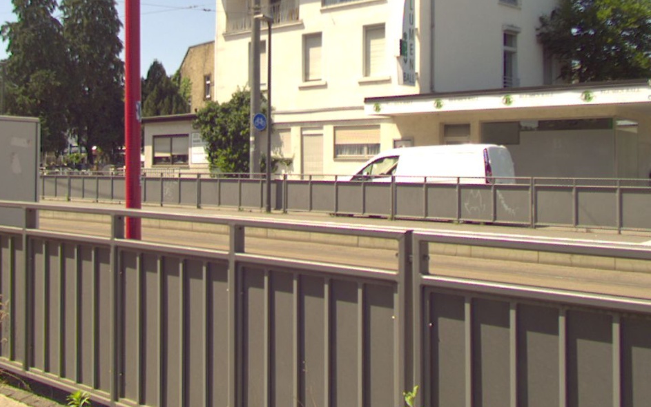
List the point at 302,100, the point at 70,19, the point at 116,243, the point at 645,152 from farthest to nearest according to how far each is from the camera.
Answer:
1. the point at 70,19
2. the point at 302,100
3. the point at 645,152
4. the point at 116,243

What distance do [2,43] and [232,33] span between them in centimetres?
2250

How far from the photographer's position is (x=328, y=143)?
94.1 feet

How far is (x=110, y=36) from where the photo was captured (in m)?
48.5

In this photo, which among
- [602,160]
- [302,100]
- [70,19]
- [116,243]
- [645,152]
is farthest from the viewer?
[70,19]

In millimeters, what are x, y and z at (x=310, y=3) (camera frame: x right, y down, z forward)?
(-654, -8250, 28913)

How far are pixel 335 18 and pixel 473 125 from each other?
734 cm

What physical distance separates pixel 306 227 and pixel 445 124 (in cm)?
1465

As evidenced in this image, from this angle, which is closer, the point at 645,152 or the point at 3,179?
the point at 3,179

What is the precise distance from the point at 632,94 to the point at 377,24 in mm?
10094

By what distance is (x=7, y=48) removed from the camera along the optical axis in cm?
4488

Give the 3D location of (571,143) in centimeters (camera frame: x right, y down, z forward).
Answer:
(794, -195, 2365)

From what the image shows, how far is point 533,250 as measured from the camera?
1057 cm

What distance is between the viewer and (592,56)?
101 ft

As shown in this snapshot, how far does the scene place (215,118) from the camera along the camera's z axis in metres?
31.4

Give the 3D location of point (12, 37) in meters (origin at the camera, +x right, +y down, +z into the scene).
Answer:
(-21.77, -11.16, 44.94)

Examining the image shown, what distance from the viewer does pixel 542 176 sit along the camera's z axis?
15.8m

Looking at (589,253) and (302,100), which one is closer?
(589,253)

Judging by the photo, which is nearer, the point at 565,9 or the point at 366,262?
the point at 366,262

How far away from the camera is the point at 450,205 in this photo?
46.3 ft

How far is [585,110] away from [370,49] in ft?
27.6

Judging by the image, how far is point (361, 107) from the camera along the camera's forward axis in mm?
27631

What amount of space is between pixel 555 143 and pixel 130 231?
1509 cm
